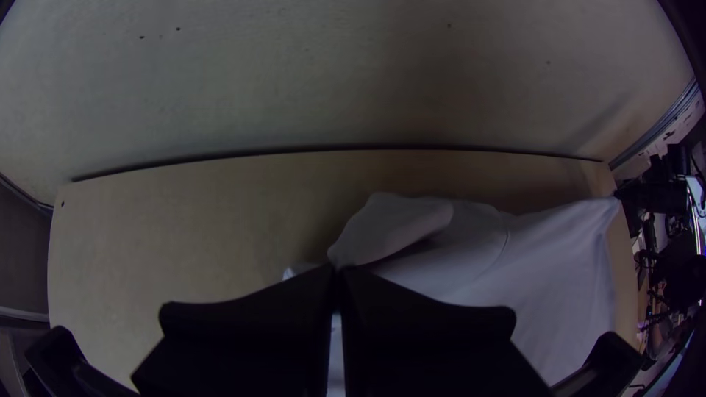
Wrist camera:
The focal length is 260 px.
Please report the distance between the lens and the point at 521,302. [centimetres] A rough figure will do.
~21 cm

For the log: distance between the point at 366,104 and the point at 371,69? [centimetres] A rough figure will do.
~4 cm

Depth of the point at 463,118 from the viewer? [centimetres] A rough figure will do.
~26 cm

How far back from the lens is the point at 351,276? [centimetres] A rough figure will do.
~8 cm

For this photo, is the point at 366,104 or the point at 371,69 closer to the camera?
The point at 371,69

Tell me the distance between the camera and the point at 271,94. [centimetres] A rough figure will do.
~20 cm

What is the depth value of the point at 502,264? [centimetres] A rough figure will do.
~21 cm

